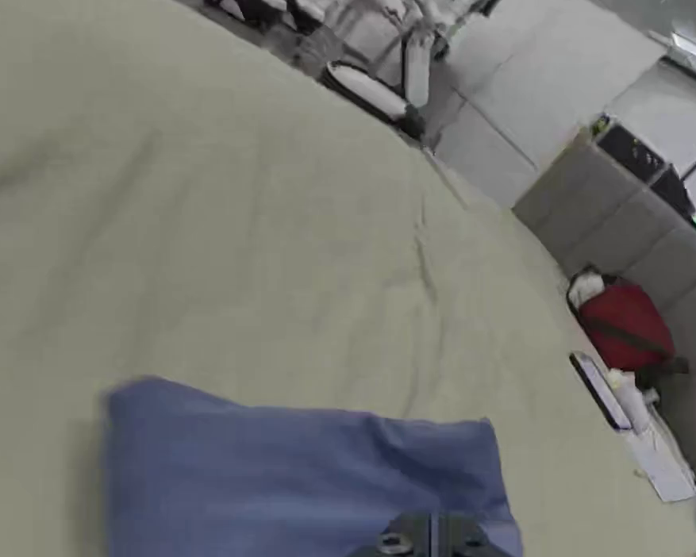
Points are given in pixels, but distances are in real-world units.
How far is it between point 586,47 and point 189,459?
3.418 m

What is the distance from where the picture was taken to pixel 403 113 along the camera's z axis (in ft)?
8.383

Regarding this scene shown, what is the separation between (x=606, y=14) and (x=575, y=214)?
97.52 inches

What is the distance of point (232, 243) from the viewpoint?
366 mm

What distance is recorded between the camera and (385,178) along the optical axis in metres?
0.776

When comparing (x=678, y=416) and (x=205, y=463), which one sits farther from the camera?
(x=678, y=416)

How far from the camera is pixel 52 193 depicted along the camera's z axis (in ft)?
0.906

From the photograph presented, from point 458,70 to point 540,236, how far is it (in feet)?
9.340

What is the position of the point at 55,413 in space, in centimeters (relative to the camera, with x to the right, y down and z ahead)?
(-14.2, 5.9, 18.2)

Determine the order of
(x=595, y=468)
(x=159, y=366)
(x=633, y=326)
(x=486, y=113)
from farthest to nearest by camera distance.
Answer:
1. (x=486, y=113)
2. (x=633, y=326)
3. (x=595, y=468)
4. (x=159, y=366)

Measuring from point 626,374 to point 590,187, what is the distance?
0.658 metres

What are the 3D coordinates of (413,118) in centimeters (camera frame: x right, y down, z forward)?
(36.4, -97.1, 260.9)

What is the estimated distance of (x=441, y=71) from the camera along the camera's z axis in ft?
12.101

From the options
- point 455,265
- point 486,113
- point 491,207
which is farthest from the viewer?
point 486,113

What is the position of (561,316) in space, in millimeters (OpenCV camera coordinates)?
(438, 75, 856)

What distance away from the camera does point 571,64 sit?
2690 millimetres

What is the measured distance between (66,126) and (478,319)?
20.25 inches

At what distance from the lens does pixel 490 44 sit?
10.906 feet

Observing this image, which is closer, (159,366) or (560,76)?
(159,366)

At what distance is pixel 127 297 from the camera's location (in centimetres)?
26.0

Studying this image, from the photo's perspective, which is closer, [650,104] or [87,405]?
[87,405]

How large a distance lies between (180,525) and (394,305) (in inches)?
12.64

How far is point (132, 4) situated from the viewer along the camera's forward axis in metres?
0.689
